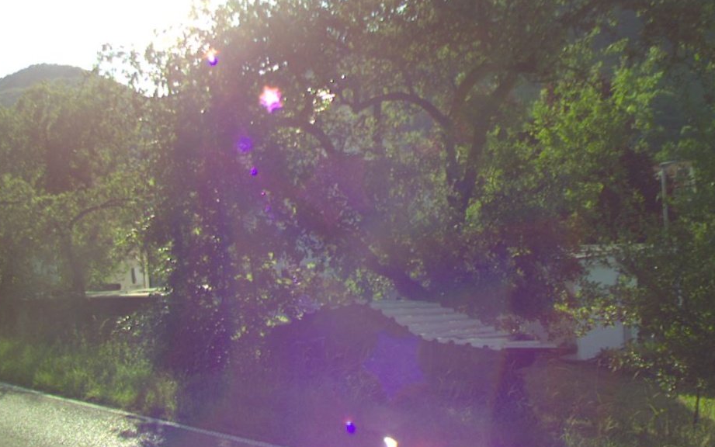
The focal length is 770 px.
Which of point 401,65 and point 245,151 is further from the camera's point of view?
point 401,65

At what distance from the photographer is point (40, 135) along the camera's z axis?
21.5 meters

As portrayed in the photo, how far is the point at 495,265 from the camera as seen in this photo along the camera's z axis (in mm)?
10664

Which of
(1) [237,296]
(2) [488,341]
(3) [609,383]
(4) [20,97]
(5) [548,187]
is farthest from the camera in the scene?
(4) [20,97]

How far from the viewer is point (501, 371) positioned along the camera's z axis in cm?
824

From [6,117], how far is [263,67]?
1683 cm

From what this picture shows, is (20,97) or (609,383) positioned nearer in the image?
(609,383)

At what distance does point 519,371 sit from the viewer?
864 centimetres

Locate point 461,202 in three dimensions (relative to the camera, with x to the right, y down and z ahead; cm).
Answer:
(156, -30, 1215)

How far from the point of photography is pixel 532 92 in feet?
40.0

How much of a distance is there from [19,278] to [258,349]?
20.6 ft

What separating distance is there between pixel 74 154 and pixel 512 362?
1610 cm

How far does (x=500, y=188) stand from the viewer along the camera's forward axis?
12867mm

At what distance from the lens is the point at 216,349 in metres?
9.27

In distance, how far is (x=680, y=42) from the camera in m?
8.96

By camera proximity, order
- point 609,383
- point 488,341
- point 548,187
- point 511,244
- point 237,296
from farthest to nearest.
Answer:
point 609,383 → point 548,187 → point 511,244 → point 237,296 → point 488,341

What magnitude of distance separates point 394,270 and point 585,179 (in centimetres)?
304

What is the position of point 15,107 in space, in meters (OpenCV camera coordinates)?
(-9.49, -3.14, 20.67)

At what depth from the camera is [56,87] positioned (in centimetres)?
2139

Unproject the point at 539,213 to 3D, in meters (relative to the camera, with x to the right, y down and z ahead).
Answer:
(2.48, -0.14, 11.05)

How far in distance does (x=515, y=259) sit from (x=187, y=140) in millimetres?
5173

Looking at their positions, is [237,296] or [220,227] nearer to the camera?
[220,227]

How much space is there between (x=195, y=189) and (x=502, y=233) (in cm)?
443
